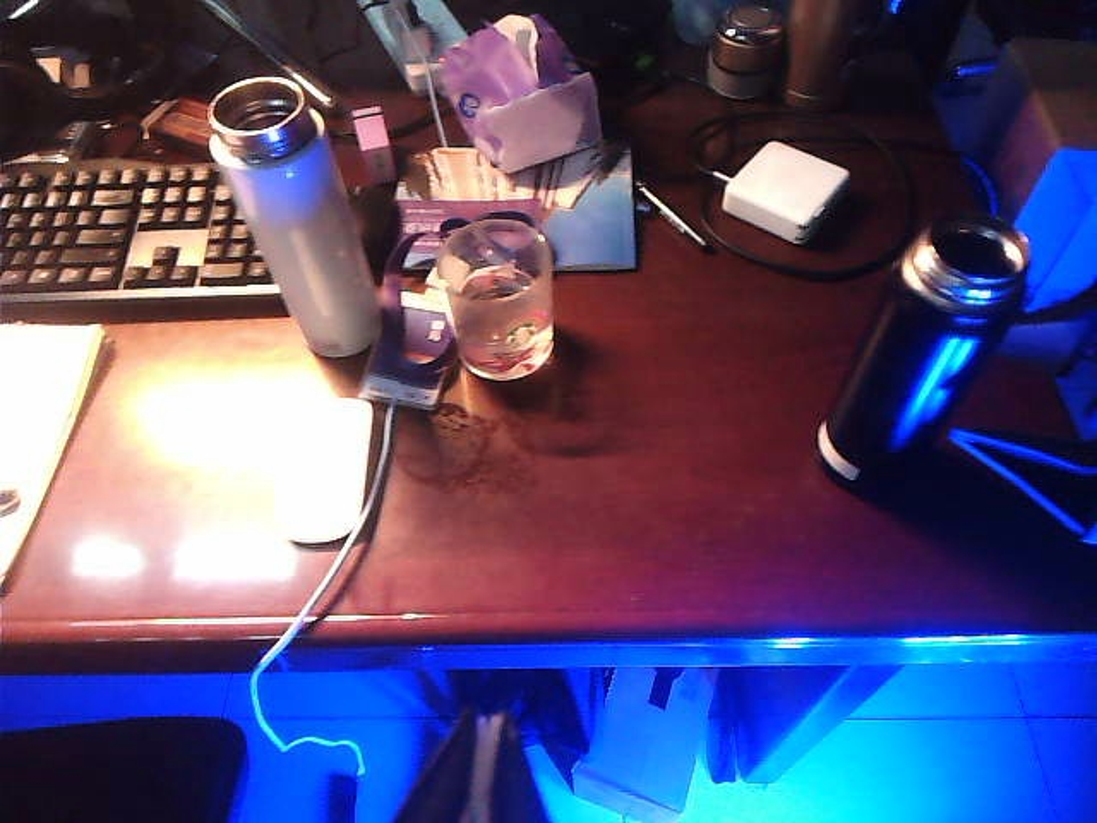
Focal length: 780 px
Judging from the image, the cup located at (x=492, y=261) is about 115mm long.
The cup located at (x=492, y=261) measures 69mm across.
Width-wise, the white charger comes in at 82mm.
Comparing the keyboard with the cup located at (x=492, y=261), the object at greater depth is the keyboard.
